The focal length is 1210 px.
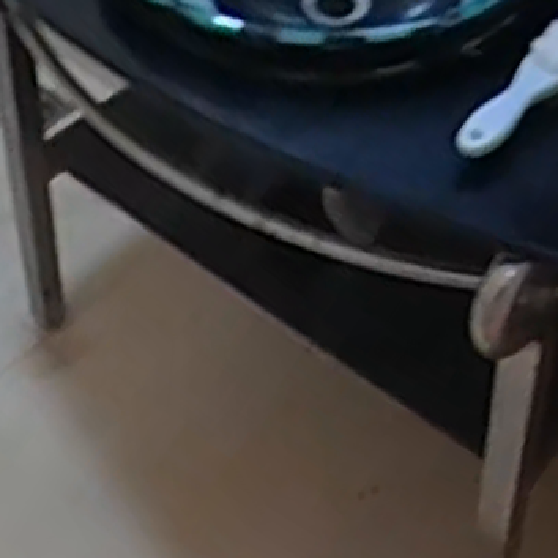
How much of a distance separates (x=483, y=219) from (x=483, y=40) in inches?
6.29

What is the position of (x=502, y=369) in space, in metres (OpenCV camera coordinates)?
(0.200, 0.081, 1.072)

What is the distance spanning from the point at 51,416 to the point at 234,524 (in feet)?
1.11

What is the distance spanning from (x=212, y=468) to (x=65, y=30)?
93.8 centimetres

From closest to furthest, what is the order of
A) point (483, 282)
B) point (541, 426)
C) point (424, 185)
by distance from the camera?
point (424, 185), point (483, 282), point (541, 426)

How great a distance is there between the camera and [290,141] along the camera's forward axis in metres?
0.91

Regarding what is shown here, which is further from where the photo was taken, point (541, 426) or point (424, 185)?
point (541, 426)

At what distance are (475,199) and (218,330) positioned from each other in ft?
2.61

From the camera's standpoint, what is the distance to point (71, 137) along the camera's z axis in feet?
4.73

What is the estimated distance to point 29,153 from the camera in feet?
5.00

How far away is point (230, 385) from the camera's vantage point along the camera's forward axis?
171.9cm

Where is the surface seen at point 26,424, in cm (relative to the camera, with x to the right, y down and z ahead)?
(-36.8, 21.3, 175.5)

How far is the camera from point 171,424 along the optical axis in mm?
1793

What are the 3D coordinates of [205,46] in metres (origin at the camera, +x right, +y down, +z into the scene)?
(-0.056, -0.179, 0.964)

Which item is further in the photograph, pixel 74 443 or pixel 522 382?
pixel 74 443

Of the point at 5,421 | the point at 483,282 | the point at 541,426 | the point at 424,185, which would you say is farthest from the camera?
the point at 5,421

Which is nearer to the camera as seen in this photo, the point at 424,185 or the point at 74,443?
the point at 424,185

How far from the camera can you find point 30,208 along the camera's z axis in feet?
5.22

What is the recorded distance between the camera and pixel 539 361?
1044 millimetres

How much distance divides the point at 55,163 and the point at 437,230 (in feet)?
2.29

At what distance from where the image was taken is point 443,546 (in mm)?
1793

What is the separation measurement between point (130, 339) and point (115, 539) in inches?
11.21

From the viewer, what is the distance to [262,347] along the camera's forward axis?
164.1 cm
